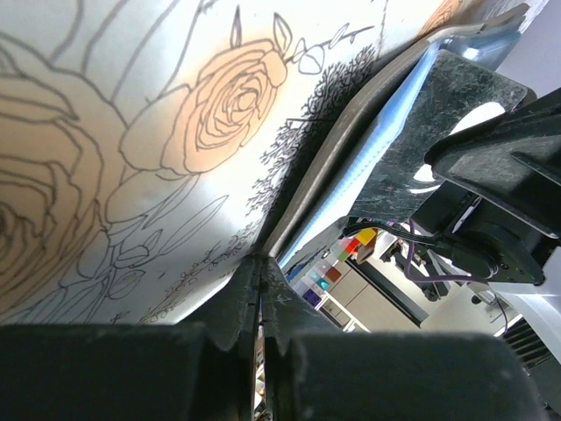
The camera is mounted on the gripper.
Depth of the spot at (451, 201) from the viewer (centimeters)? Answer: 36.8 cm
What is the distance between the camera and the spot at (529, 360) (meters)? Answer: 0.884 m
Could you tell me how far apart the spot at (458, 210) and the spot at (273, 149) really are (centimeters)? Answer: 32.8 cm
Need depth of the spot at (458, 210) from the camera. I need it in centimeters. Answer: 36.8 cm
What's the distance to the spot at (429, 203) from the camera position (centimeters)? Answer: 37.4 cm
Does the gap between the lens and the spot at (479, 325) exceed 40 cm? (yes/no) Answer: yes
